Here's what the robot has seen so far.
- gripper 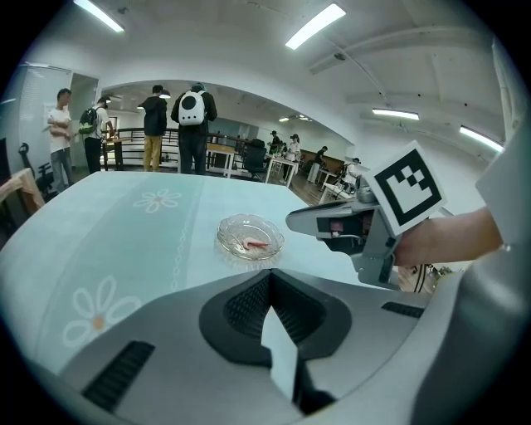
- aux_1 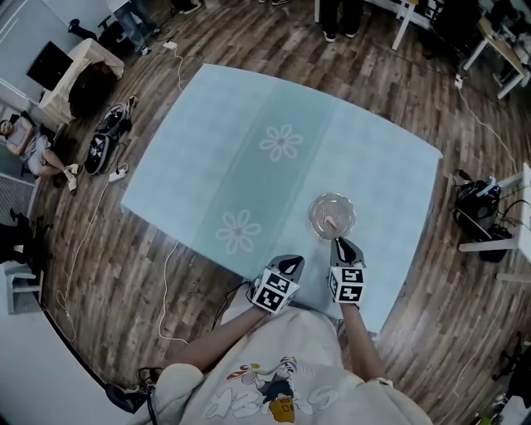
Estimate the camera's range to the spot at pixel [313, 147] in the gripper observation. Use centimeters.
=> Depth: 490 cm.
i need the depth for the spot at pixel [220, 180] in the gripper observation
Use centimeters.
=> 60 cm.
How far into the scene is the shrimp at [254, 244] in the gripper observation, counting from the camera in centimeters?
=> About 28 cm from the camera.
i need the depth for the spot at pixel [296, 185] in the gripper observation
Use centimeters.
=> Roughly 397 cm.
